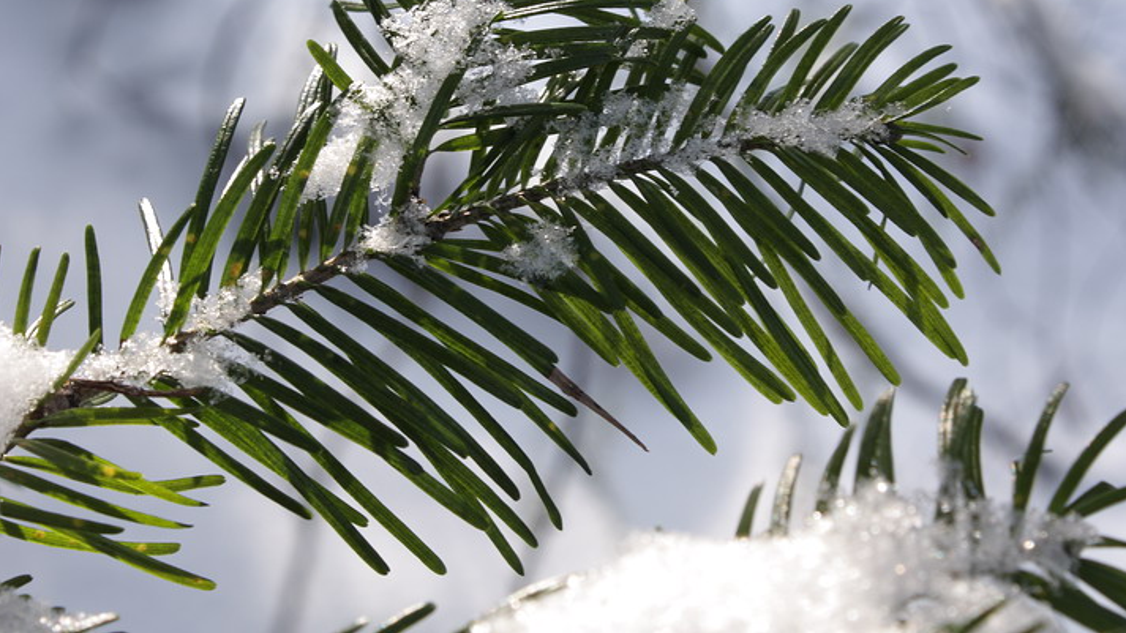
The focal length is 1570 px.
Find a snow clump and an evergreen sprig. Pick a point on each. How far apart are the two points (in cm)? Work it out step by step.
Snow clump: at (412, 86), depth ~ 20.4 cm
Evergreen sprig: at (501, 226), depth ~ 21.0 cm
Offset across the image ~ 2.2 cm
Depth offset = 21.0 - 20.4 = 0.6 cm
Total distance = sqrt(offset across the image**2 + depth offset**2) = sqrt(2.2**2 + 0.6**2) = 2.3 cm
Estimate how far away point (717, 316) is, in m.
0.20
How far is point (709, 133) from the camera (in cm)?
21.1
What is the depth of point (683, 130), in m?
0.21
